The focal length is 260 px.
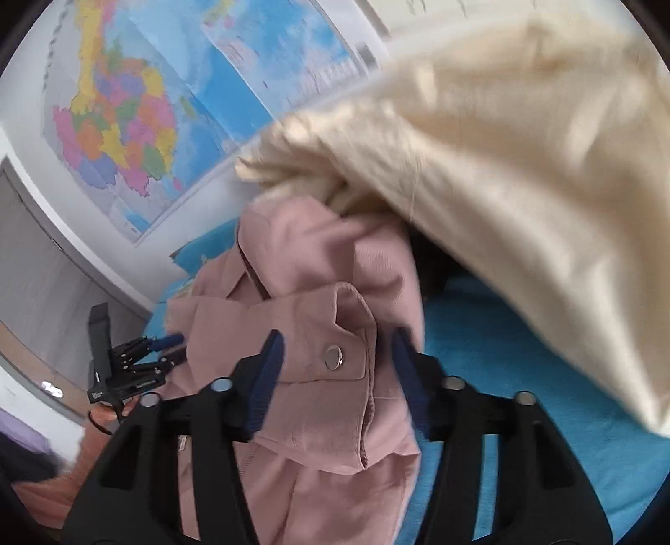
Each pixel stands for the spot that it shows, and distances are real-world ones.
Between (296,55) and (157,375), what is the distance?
0.430m

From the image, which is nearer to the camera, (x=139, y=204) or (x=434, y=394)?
(x=434, y=394)

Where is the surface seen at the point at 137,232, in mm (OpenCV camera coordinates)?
(-652, -132, 696)

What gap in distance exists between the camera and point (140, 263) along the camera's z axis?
0.911m

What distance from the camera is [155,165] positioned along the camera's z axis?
0.430 metres

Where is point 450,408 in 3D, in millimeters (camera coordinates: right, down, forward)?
(36, 41, 65)

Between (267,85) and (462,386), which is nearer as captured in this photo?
(462,386)

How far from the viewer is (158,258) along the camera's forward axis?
0.798 metres

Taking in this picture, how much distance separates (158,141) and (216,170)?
15.5cm

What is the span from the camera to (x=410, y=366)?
0.090 meters

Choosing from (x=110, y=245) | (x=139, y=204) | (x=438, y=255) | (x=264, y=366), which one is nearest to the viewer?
(x=264, y=366)

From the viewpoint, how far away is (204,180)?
438 millimetres

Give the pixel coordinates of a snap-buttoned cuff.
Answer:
(331, 377)

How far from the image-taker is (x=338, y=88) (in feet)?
0.847

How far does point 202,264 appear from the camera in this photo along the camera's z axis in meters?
0.649

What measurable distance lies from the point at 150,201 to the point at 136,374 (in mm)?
486

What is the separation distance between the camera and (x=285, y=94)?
0.279m

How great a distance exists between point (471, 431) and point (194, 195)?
58.0 cm
